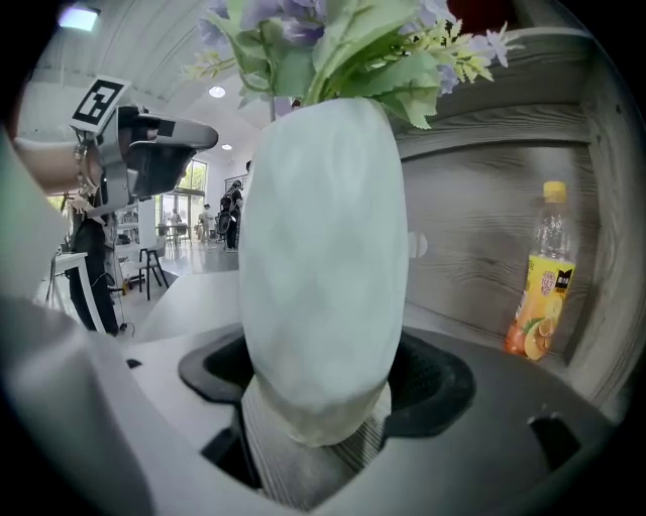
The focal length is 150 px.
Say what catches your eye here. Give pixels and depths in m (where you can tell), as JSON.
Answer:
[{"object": "bottle", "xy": [541, 277]}, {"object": "white vase", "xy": [323, 252], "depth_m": 0.059}]

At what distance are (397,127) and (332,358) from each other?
345 millimetres

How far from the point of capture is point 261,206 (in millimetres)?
61

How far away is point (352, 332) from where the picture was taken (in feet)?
0.199

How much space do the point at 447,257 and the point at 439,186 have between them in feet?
0.400

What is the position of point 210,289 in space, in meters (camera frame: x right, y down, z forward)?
(-0.268, 0.078, 0.305)

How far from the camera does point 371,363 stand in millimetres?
64

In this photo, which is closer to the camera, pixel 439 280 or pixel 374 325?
pixel 374 325

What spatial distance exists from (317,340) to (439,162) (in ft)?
1.025

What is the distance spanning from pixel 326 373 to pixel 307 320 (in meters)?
0.029

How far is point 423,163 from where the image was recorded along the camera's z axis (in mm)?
224

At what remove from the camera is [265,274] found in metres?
0.062

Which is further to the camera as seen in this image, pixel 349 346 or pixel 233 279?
pixel 233 279

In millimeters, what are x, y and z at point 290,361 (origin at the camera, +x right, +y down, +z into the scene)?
(-16, 49, 63)

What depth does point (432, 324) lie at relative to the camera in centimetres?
20.9

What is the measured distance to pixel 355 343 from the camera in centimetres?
6.1

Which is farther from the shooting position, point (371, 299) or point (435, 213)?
point (435, 213)

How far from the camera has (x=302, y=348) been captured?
61 mm
